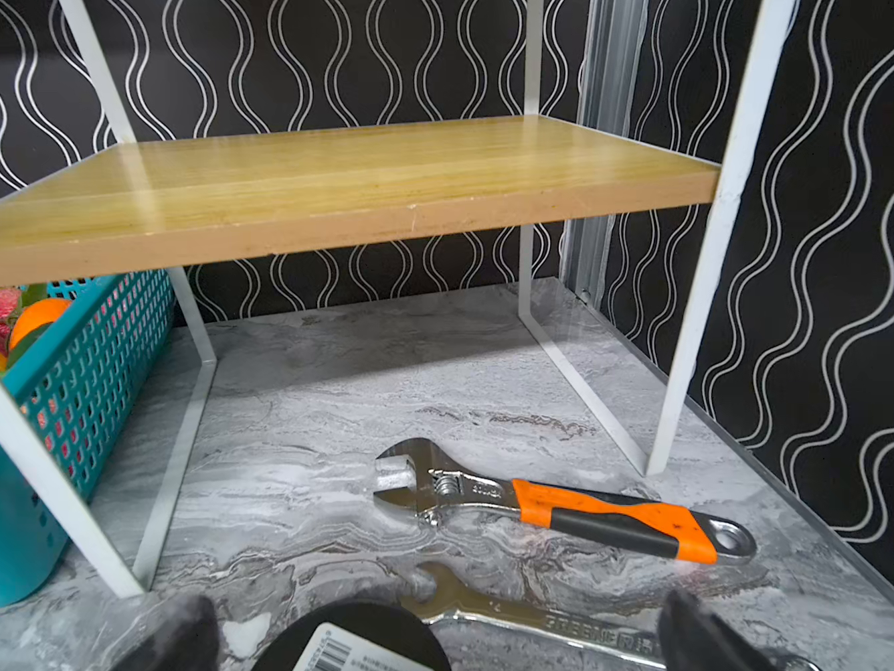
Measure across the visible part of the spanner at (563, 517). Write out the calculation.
Actual span ≈ 16.7 cm
Opposite edges: (415, 478), (735, 562)
Span in pixels = √((735 − 415)² + (562 − 478)²) = 331 px
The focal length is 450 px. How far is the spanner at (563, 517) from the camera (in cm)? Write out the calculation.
Distance = focal length × actual span / span in pixels = 450 × 16.7 / 331 = 22.7 cm
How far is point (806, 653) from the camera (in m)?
0.190
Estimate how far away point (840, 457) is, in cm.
28.0
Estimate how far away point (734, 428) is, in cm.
36.4
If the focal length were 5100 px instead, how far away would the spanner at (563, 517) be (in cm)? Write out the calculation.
Distance = focal length × actual span / span in pixels = 5100 × 16.7 / 331 = 257.3 cm
